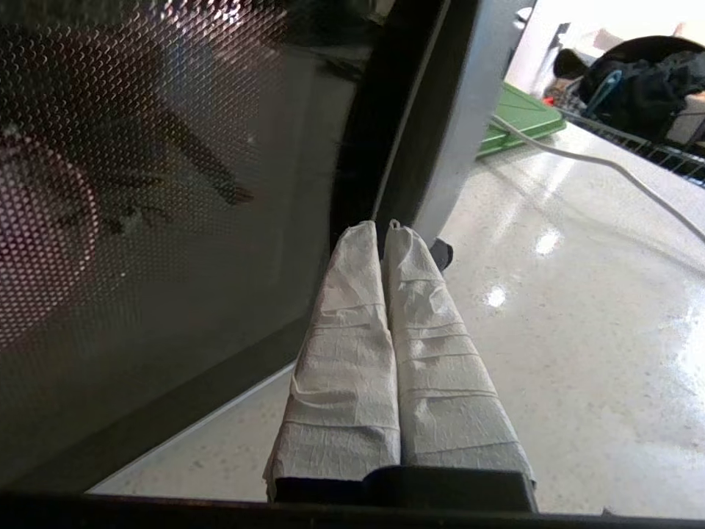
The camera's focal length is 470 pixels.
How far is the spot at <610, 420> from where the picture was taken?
Roughly 343 millimetres.
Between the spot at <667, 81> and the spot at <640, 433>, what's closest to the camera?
The spot at <640, 433>.
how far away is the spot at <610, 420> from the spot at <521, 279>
Roughly 141 millimetres.
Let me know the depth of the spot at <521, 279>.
Roughly 441 millimetres.
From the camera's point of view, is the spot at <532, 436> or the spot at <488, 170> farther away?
The spot at <488, 170>.
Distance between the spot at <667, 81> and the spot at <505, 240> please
Roughly 915 millimetres.
